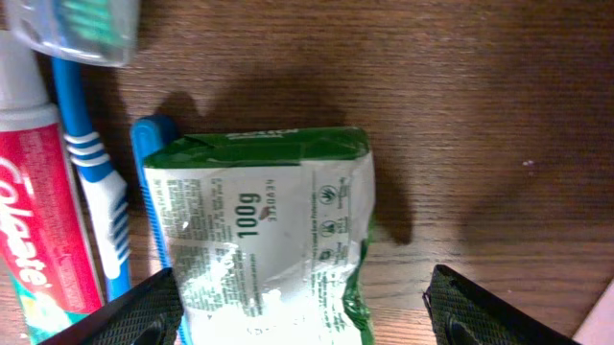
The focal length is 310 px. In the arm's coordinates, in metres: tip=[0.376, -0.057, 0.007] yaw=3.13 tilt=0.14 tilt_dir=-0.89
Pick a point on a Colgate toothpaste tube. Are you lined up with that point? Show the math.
Colgate toothpaste tube: pixel (43, 236)
Spot straight below the gripper: (304, 283)
Gap right in the image ≈ -0.080 m
Gap up in the image ≈ 0.013 m
Image right, in the arm's axes = (cos(yaw), sin(yaw)) = (cos(3.13), sin(3.13)) = (-1.000, 0.012)
Image up, in the arm's axes = (-sin(yaw), cos(yaw)) = (-0.012, -1.000)
Move = gap right × image right + gap up × image up = -0.080 × (-1.000, 0.012) + 0.013 × (-0.012, -1.000) = (0.080, -0.014) m
Goal = tip + move = (0.376, -0.057) + (0.080, -0.014) = (0.456, -0.071) m
Distance to move = √(0.080² + (-0.014)²) = 0.081 m
Lined up (within 0.02 m)? 0.081 ≥ 0.02, so no
